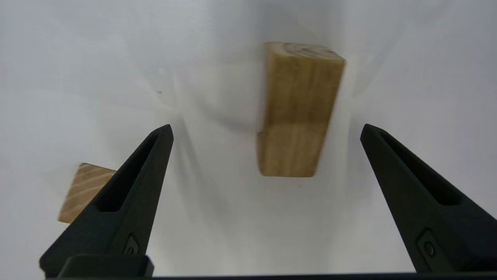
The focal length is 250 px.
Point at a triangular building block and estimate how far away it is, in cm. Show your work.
Pixel: (83, 190)
Endpoints: (58, 213), (99, 166)
Size in pixels = √((99 - 58)² + (213 - 166)²) = 62 px
True size ≈ 3.7 cm
Distance from the camera = focal length · true size / size in pixels = 250 · 3.7 / 62 = 14.9 cm
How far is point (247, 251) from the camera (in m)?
0.214
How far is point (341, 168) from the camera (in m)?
0.170
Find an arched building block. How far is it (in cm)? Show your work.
Pixel: (296, 113)
Endpoints: (265, 108), (331, 113)
Size in pixels = √((331 - 265)² + (113 - 108)²) = 66 px
True size ≈ 2.9 cm
Distance from the camera = focal length · true size / size in pixels = 250 · 2.9 / 66 = 11.0 cm
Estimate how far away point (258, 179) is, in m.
0.171
